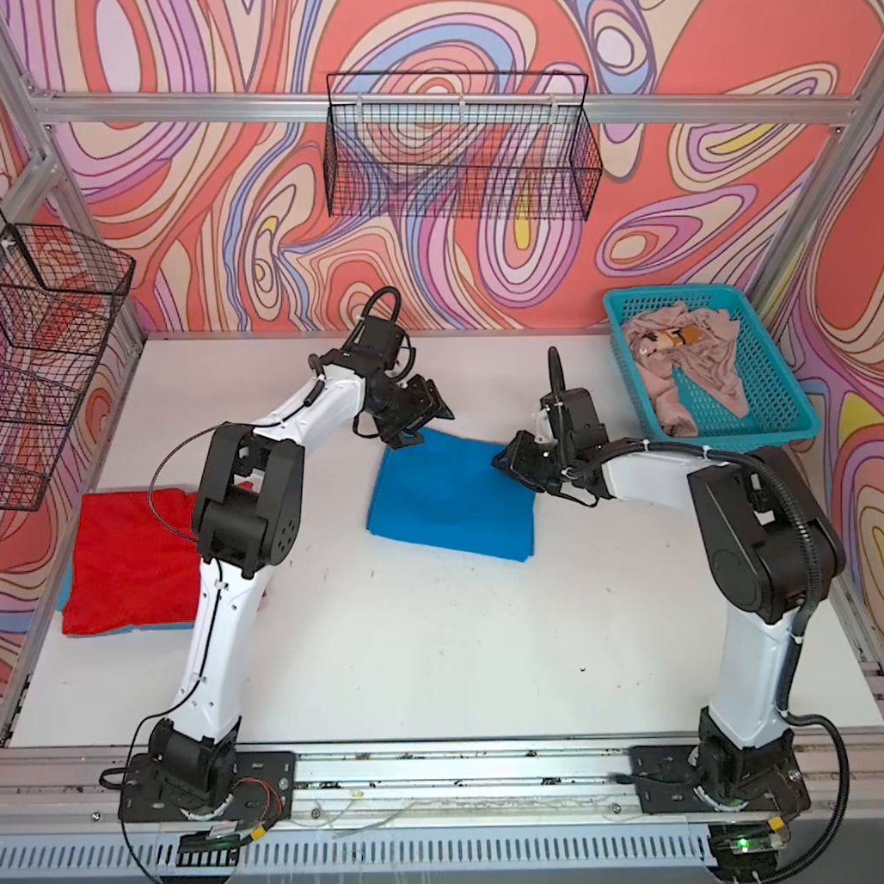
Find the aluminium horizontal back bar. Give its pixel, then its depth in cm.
(47, 109), 90.7 cm
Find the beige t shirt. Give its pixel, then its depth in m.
(702, 344), 1.178 m
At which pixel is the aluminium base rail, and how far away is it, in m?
(359, 814), 0.738 m
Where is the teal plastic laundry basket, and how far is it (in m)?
(706, 371), 1.175 m
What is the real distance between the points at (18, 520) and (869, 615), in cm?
125.1
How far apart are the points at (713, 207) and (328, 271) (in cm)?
68.7
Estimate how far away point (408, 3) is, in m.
0.85
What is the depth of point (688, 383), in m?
1.17
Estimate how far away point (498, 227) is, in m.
1.12
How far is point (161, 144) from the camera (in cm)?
98.2
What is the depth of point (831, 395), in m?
1.02
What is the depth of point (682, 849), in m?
0.71
